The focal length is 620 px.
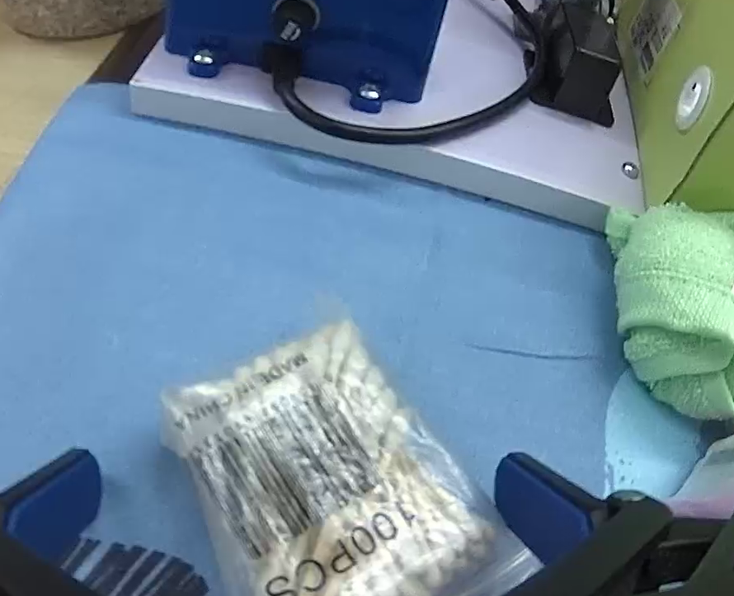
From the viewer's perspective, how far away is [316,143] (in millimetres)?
212

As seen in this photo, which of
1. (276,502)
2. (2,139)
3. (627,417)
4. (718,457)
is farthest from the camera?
(2,139)

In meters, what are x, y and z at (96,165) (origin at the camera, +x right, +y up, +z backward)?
(-0.093, 0.047, -0.196)

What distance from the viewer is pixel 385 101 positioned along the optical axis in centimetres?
21.9

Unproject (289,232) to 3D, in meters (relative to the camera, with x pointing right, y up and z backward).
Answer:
(-0.025, 0.021, -0.196)

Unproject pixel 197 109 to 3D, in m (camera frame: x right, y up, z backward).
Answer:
(-0.059, 0.068, -0.206)

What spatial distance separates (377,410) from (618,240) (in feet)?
0.392

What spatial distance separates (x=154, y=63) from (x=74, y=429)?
13.7 centimetres

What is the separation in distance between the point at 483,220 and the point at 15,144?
180 mm

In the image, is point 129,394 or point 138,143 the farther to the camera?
point 138,143

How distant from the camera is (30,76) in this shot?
22.7 centimetres

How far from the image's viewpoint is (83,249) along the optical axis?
17.8 cm

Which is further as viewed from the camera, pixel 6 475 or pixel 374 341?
pixel 374 341

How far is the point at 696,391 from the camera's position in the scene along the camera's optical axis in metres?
0.172

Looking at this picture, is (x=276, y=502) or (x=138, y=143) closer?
(x=276, y=502)

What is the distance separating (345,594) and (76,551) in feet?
0.225

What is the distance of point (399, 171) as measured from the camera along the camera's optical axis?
0.218 metres

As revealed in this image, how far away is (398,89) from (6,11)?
8.22 inches

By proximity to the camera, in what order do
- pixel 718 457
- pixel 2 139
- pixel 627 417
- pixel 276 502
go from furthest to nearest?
pixel 2 139, pixel 627 417, pixel 718 457, pixel 276 502

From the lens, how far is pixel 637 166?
0.232 metres

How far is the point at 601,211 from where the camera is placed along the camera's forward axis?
0.217 meters

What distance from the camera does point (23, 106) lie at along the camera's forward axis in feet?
0.709

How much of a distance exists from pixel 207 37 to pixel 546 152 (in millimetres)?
132
